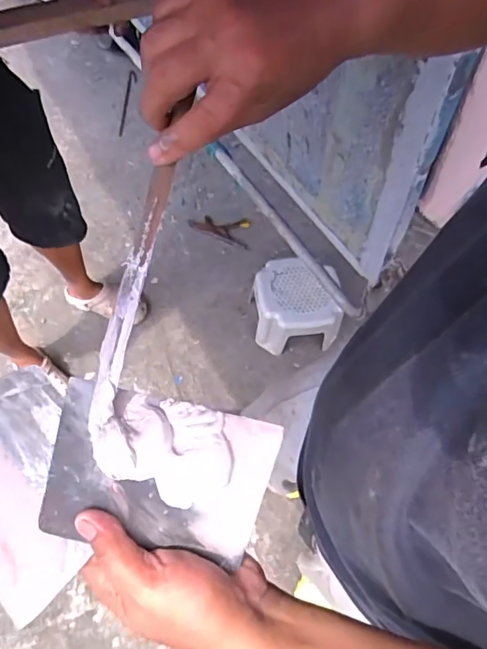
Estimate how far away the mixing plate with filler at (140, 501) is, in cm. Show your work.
Endpoints: (52, 452), (261, 503)
Real span ~ 13.6 cm
Span in the image = sqrt((261 - 52)**2 + (503 - 452)**2) = 215 px
Focal length ~ 490 px
Depth = focal length * real span / span in the image = 490 * 13.6 / 215 = 31.0 cm
